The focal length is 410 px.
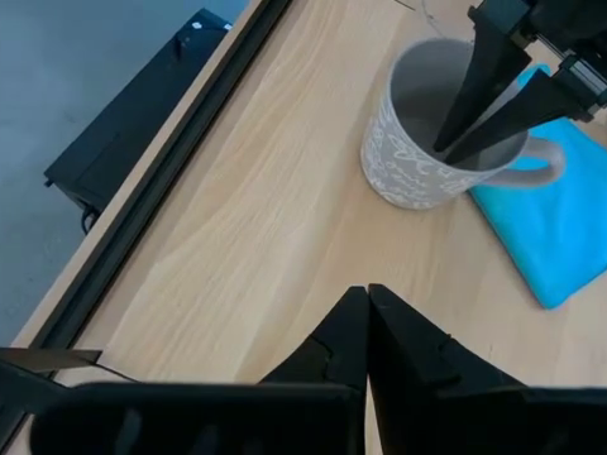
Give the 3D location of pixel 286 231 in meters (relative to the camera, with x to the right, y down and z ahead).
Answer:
(-0.013, 0.003, 0.318)

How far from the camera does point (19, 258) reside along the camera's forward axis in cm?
112.2

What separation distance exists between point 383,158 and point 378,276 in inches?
3.56

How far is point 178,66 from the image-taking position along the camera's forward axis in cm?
82.2

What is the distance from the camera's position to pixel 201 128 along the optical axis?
1.193ft

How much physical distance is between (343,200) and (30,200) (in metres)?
1.152

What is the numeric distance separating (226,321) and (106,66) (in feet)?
4.331

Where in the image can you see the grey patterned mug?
(428, 139)

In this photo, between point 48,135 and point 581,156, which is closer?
point 581,156

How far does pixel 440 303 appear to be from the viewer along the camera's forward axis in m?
0.362

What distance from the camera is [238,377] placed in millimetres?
280

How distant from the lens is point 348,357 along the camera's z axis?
0.213 ft

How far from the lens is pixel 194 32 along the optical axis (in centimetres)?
81.9

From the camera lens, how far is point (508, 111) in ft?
0.719

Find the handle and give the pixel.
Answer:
(543, 161)

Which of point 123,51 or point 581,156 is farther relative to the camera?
point 123,51

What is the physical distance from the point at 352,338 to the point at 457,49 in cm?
26.9

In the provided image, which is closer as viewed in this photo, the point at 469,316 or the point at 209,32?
the point at 469,316

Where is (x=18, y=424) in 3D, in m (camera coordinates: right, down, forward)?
(-0.192, 0.133, 0.285)
